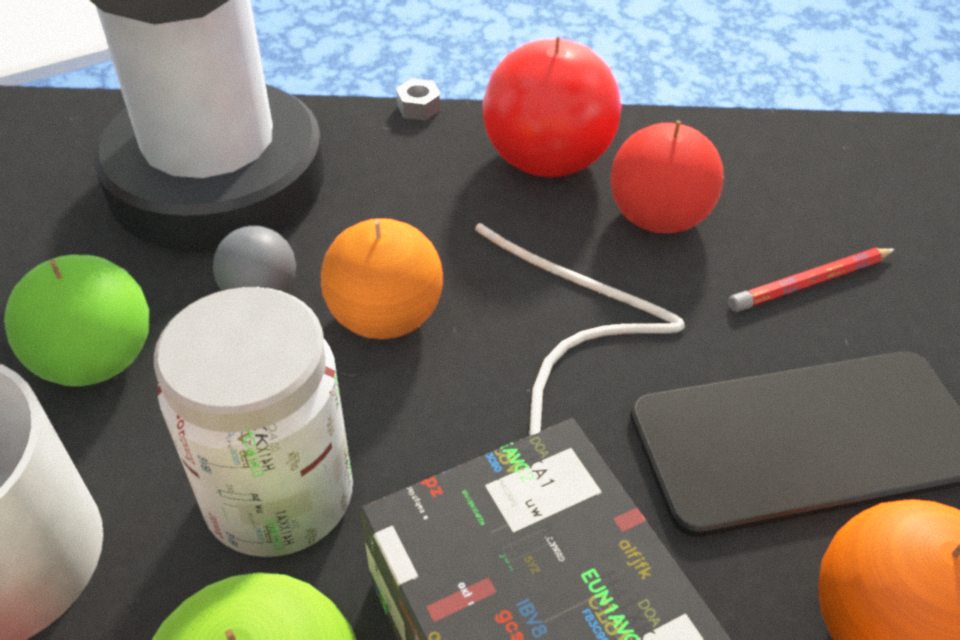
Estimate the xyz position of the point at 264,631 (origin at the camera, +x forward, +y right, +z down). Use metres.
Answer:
(0.306, -0.072, 0.103)

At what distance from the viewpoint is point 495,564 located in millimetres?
333

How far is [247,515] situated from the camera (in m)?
0.37

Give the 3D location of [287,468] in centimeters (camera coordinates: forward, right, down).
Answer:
(35.3, -7.4, 5.7)

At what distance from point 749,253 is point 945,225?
127mm

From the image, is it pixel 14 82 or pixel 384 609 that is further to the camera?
pixel 14 82

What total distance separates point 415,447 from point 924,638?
0.744ft

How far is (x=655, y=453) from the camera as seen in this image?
0.43m

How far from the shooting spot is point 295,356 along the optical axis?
340 millimetres

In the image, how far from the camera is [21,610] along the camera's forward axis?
36.3 centimetres

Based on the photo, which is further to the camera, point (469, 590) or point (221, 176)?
point (221, 176)

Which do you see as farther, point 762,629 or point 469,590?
point 762,629

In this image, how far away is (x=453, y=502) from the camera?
1.147 feet

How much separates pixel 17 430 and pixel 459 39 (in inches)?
75.32

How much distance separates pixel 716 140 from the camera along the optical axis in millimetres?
609

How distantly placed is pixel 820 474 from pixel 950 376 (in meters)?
0.11

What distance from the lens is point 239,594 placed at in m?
0.32
